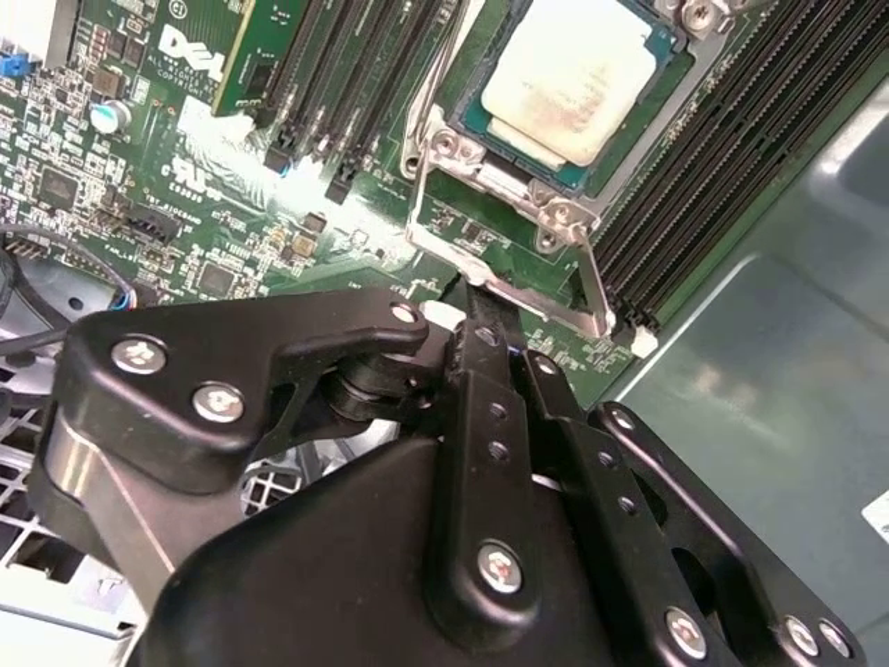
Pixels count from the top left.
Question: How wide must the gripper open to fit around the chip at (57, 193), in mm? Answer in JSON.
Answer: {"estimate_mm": 11}

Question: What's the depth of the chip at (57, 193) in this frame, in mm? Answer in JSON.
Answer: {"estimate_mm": 187}

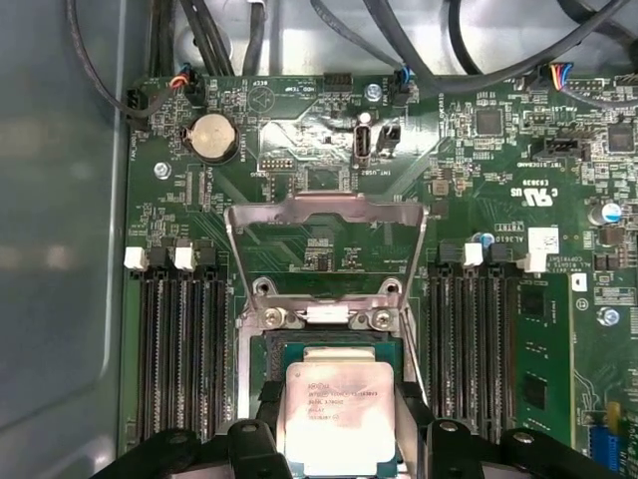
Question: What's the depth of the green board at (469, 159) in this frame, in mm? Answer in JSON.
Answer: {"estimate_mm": 174}

